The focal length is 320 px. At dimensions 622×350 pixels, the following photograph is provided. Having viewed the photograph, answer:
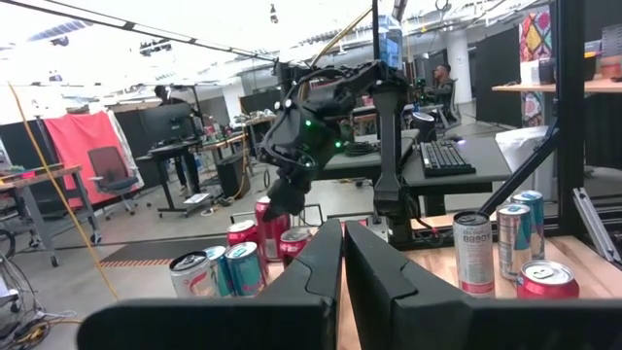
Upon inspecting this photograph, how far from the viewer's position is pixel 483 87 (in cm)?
484.6

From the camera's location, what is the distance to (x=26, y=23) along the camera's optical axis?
13.626ft

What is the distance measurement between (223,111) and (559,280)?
564.5 cm

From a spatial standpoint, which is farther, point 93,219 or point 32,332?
point 93,219

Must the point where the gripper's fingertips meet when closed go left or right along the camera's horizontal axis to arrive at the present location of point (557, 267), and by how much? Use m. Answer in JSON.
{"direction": "right", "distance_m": 0.307}

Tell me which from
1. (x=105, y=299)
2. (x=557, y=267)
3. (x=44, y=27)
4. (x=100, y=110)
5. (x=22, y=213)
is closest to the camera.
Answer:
(x=557, y=267)

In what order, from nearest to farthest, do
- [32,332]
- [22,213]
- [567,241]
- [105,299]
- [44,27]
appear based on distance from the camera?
[567,241] → [32,332] → [105,299] → [22,213] → [44,27]

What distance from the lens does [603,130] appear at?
112.58 inches

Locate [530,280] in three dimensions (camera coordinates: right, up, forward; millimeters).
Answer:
(274, -130, 395)

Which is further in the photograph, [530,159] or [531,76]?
[531,76]

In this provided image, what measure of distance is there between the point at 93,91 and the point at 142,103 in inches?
30.53

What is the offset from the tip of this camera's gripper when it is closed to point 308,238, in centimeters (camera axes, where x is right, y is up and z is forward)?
(-1.9, -8.5, 43.2)

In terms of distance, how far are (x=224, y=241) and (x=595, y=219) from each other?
3012mm

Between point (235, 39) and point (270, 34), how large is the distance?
58.2 centimetres

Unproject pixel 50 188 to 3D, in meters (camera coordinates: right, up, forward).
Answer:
(-3.173, -0.122, 3.746)

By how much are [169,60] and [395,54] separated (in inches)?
203.89

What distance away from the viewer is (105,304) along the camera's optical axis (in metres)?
2.436

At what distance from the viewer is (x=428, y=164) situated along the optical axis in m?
1.075

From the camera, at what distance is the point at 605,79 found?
206.5 centimetres

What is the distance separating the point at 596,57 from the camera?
220.0cm

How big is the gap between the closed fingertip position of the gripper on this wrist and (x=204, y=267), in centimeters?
39.1

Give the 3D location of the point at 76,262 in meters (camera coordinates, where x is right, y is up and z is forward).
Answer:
(-2.569, -0.919, 3.369)

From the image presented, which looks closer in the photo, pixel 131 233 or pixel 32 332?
pixel 32 332

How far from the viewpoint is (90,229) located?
13.603 ft

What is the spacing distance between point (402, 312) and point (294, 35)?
566.6cm

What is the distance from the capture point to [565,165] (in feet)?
2.117

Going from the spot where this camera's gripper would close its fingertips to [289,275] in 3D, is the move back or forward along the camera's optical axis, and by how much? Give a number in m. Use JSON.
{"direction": "back", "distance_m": 0.043}
